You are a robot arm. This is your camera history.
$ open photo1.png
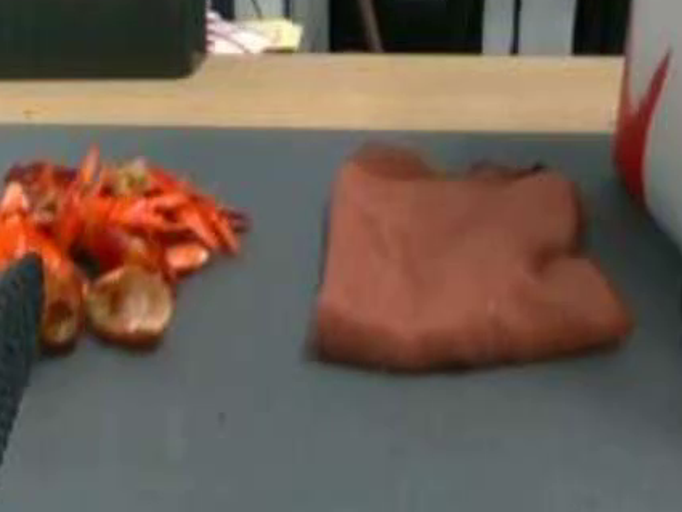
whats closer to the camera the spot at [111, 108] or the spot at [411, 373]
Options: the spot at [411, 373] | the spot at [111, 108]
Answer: the spot at [411, 373]
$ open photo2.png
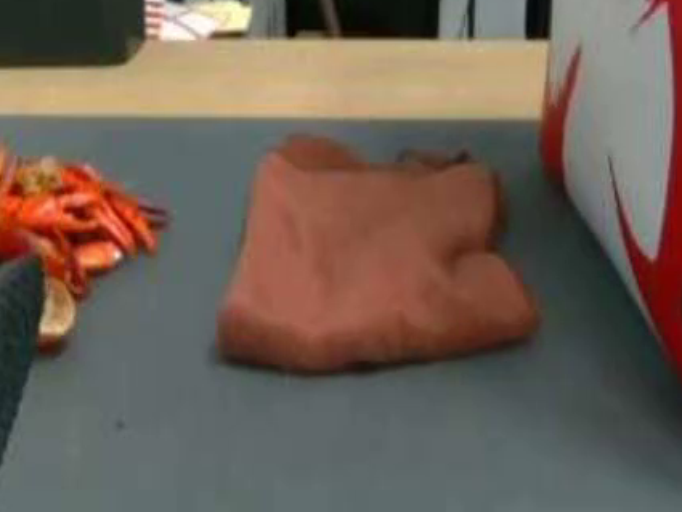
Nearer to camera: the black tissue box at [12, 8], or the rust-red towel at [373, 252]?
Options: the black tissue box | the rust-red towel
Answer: the rust-red towel
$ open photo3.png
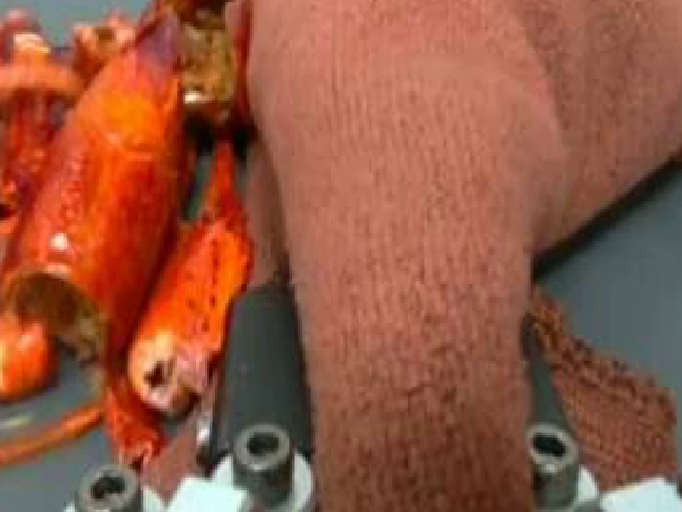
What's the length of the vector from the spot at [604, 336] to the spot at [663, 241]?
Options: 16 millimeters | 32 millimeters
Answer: 32 millimeters
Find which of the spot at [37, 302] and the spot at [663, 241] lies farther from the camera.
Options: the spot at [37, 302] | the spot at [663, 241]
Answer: the spot at [663, 241]
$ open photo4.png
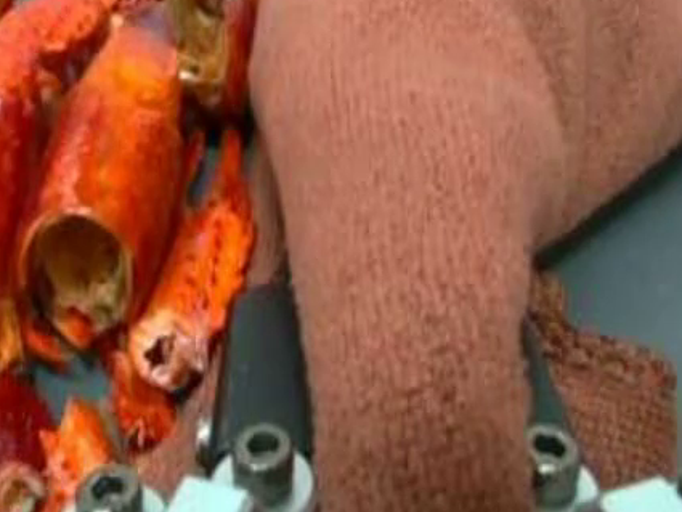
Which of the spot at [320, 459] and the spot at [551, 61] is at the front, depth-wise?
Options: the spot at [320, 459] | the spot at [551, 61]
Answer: the spot at [320, 459]
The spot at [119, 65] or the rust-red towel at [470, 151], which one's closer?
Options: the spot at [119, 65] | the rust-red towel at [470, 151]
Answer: the rust-red towel at [470, 151]
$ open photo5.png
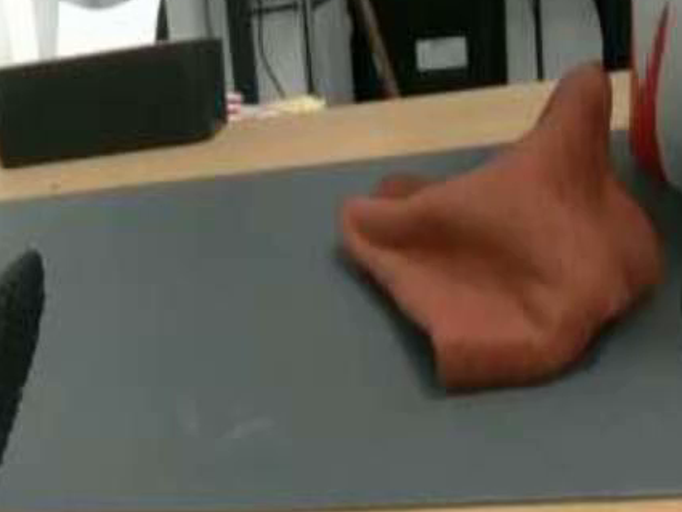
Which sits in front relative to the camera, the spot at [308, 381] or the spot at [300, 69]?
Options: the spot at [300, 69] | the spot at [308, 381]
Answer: the spot at [308, 381]
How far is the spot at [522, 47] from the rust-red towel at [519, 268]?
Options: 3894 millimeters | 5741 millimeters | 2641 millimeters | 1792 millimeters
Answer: 2641 millimeters
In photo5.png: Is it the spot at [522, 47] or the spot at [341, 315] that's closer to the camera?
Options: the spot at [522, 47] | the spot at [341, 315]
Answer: the spot at [341, 315]
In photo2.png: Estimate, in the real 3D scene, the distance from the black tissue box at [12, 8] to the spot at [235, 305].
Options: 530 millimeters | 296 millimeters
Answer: 530 millimeters
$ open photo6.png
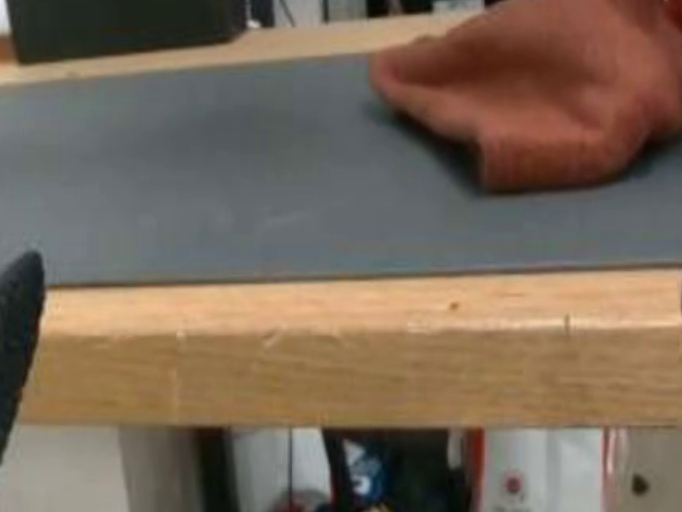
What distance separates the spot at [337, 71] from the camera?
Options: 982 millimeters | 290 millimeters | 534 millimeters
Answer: 534 millimeters
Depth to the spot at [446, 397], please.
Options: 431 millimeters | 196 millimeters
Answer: 196 millimeters
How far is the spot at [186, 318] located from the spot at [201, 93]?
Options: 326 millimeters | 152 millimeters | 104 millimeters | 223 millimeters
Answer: 326 millimeters
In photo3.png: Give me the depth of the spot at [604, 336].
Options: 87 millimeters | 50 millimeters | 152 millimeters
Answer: 152 millimeters
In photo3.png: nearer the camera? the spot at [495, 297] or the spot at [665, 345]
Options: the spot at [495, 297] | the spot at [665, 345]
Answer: the spot at [495, 297]
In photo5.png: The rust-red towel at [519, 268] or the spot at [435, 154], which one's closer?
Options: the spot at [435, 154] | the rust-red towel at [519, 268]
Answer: the rust-red towel at [519, 268]
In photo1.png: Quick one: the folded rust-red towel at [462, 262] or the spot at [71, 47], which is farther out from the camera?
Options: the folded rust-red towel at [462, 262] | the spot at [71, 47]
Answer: the spot at [71, 47]
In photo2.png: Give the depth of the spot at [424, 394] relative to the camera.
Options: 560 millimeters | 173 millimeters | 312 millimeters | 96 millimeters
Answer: 312 millimeters
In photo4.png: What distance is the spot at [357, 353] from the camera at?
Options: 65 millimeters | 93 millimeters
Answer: 93 millimeters
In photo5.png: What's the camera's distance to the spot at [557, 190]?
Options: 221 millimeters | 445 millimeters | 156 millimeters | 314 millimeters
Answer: 314 millimeters
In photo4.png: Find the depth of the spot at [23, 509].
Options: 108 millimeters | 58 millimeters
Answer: 108 millimeters
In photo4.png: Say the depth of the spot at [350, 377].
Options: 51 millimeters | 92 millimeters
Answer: 92 millimeters
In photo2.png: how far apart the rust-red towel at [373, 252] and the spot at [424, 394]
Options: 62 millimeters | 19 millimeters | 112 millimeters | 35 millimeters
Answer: 62 millimeters
